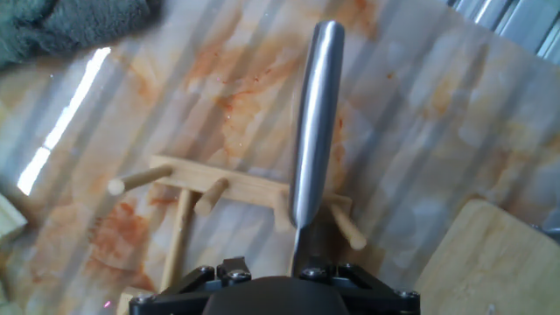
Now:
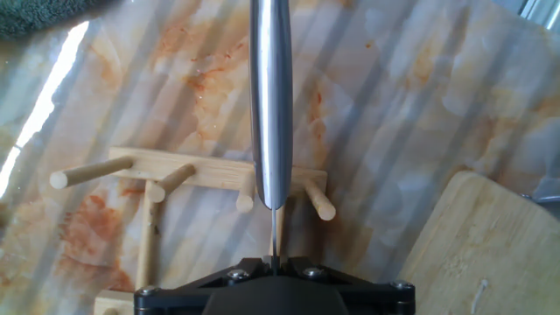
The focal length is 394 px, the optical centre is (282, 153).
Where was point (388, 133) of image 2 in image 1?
[404, 159]
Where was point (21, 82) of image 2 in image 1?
[63, 94]
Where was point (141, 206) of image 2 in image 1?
[169, 216]
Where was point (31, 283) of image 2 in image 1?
[59, 282]
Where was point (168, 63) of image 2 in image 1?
[201, 84]
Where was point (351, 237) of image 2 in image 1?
[364, 256]
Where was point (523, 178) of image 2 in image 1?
[533, 209]
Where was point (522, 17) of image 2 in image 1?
[539, 56]
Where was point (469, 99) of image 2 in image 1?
[484, 131]
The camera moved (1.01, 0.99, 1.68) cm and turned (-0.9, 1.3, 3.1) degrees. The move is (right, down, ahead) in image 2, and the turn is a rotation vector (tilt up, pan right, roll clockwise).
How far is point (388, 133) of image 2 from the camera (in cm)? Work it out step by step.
In image 1: (404, 159)
Lens distortion: small
Corrected for the turn = (404, 159) rotated by (0.9, -1.3, -3.1) degrees = (394, 146)
Disparity in y = 146 − 133 = 13 px
Pixels from centre = 146 − 153 = -7 px
Depth = (focal length × move down − pixels from centre × move ahead) ÷ disparity = (394 × 0.99 − (-7) × 1.68) ÷ 13 = (390.06 − (-11.76)) ÷ 13 = 401.82 ÷ 13 = 30.9 cm
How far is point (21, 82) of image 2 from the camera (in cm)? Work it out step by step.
In image 1: (63, 94)
Lens distortion: small
Corrected for the turn = (63, 94) rotated by (0.9, -1.3, -3.1) degrees = (48, 99)
Disparity in x = 48 − 21 = 27 px
Pixels from centre = 48 − 282 = -234 px
Depth = (focal length × move right − pixels from centre × move ahead) ÷ disparity = (394 × 1.01 − (-234) × 1.68) ÷ 27 = (397.94 − (-393.12)) ÷ 27 = 791.06 ÷ 27 = 29.3 cm
